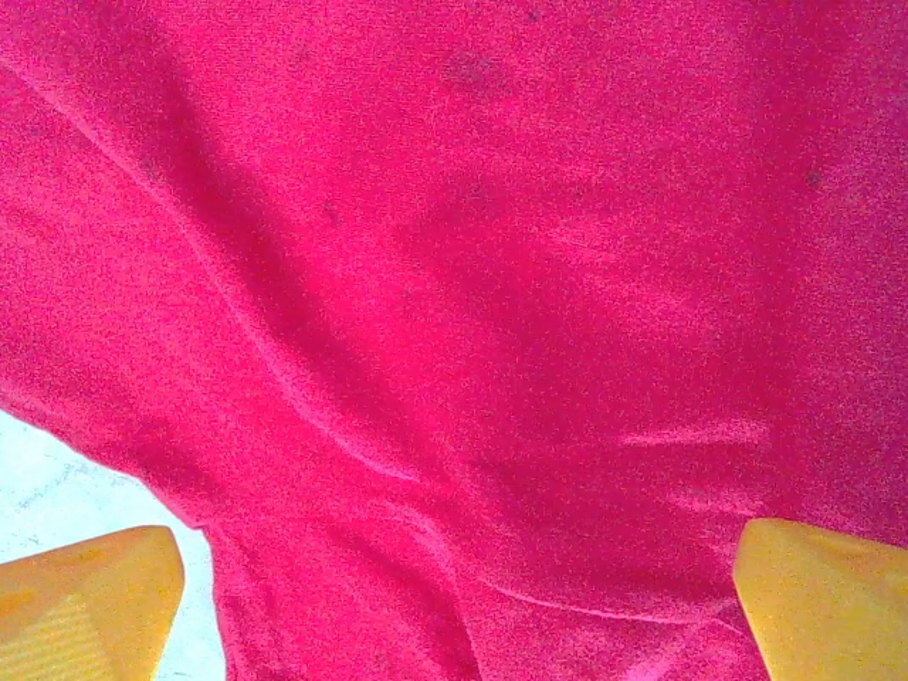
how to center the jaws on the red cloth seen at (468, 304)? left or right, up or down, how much Approximately 0.004 meters right and 0.018 meters up.
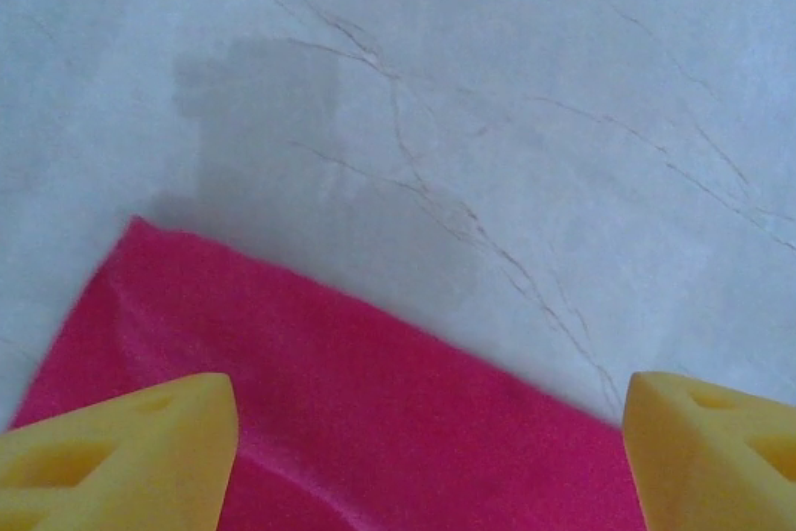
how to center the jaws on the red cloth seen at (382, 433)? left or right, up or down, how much Approximately 0.011 meters left and 0.038 meters down.
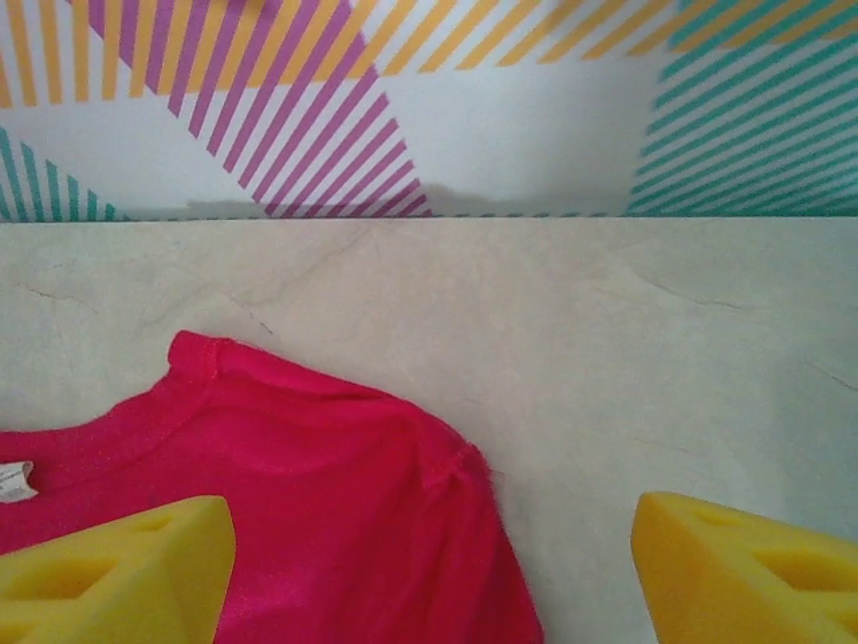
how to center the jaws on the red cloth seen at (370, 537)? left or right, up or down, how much Approximately 0.021 meters left and 0.085 meters down.
